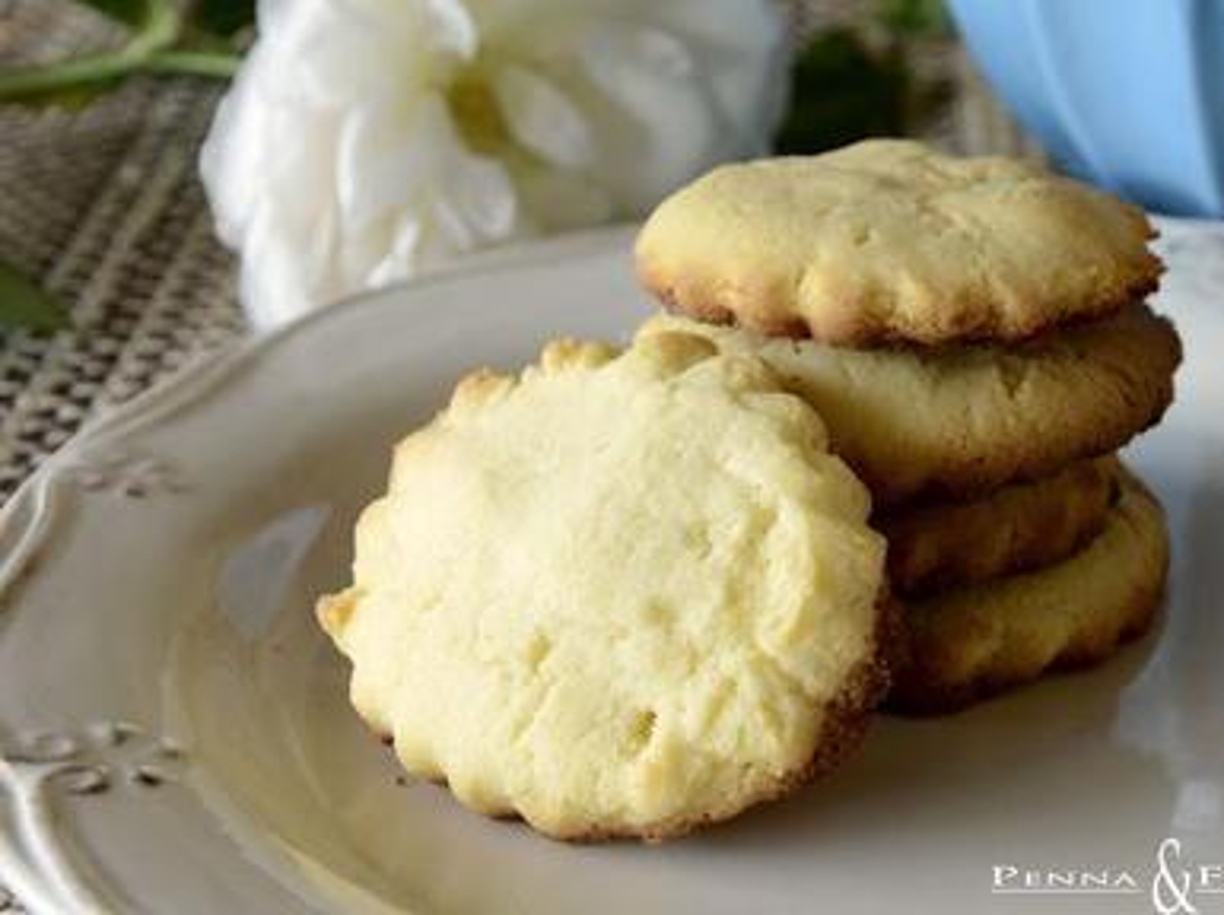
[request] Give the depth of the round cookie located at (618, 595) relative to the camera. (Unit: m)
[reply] About 0.395 m
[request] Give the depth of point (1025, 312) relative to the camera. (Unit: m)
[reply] About 0.406 m
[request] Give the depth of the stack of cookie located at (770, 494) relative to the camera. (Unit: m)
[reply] About 0.399 m
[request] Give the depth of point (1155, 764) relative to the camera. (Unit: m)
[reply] About 0.413 m
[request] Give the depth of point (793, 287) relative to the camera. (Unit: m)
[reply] About 0.410 m
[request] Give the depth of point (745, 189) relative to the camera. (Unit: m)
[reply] About 0.427 m
